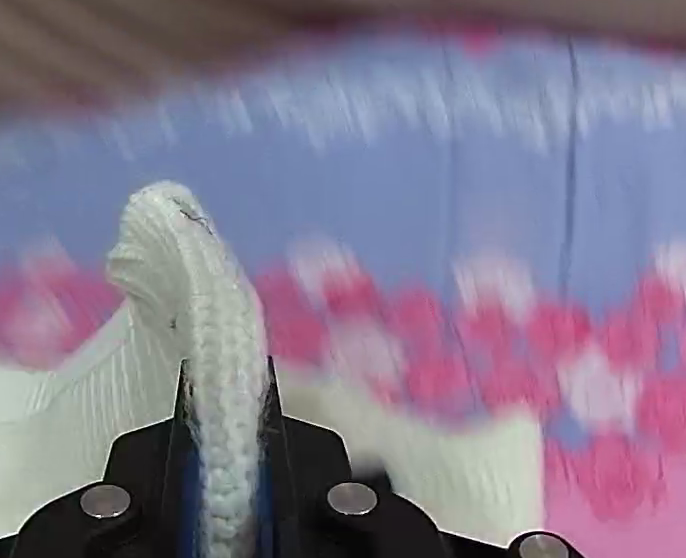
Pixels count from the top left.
(1) Point (79, 173) is how far from the camera (mm)? Leave out the unit.
Solution: 438
(2) distance from camera to point (539, 203) (mm)? Leave out the unit.
Solution: 331
(3) Find the distance between point (298, 193) and the camera. Give it in mm. Leave out the unit.
Solution: 377
